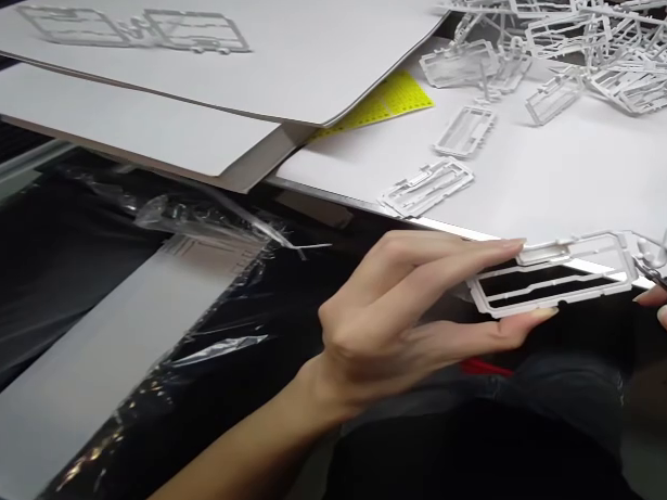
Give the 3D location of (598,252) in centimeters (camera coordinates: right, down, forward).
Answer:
(12.0, 0.6, 14.1)

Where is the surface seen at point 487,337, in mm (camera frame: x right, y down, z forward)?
(70, 62, 175)

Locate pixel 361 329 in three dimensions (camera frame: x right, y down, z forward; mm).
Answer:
(11, 44, 166)

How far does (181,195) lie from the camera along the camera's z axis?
1.967ft

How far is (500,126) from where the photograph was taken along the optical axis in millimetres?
329

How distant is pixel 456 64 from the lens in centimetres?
36.8

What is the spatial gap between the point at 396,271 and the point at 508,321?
0.222 feet

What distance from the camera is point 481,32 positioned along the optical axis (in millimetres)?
404

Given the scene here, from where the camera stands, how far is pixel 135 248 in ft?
2.95

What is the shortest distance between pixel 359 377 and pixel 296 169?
290mm

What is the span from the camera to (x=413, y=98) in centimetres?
39.4

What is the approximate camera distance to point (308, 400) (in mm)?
241

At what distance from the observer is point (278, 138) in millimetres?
407

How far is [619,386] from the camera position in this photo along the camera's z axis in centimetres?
39.0

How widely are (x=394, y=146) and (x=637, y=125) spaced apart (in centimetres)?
26.7
